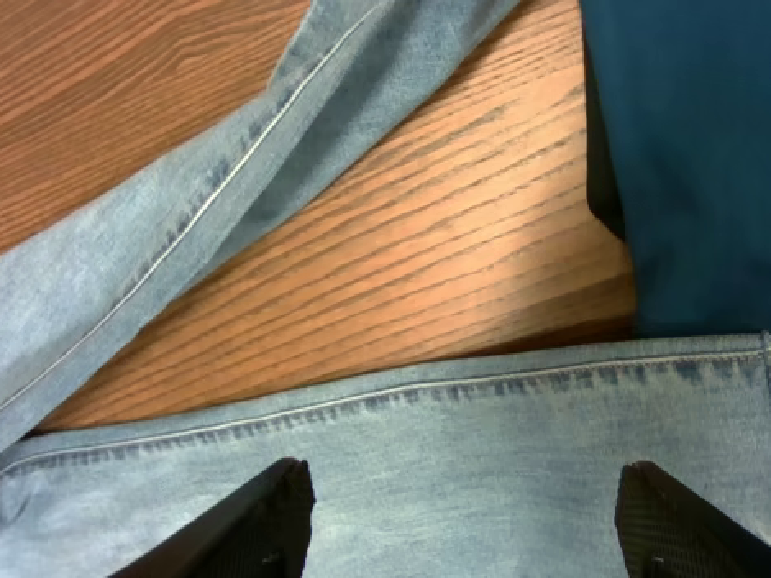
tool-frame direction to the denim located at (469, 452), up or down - down
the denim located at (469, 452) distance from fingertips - 21 centimeters
